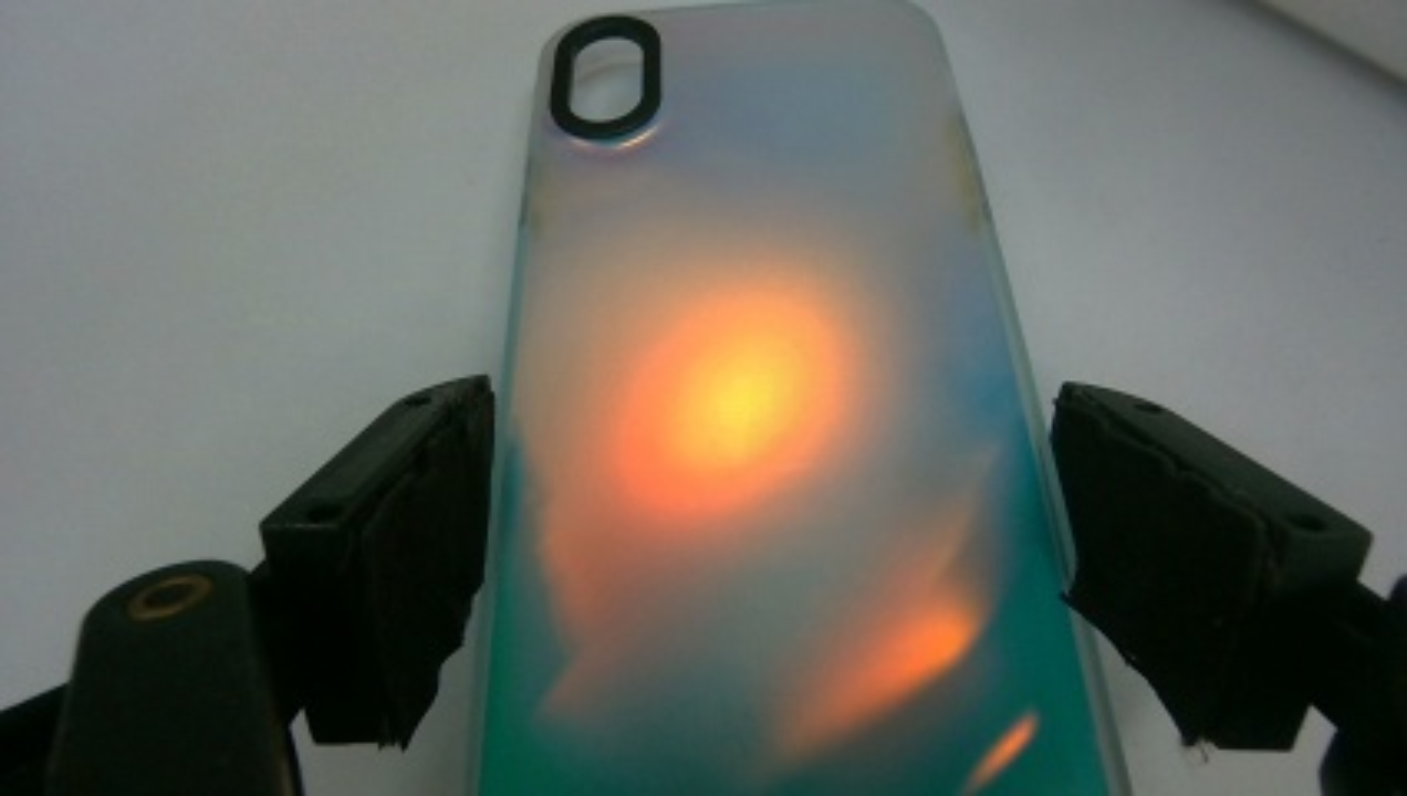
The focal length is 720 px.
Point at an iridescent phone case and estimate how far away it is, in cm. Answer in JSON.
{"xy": [784, 628], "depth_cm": 8.3}
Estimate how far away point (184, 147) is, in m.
0.15
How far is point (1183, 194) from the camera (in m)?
0.13
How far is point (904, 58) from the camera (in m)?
0.13
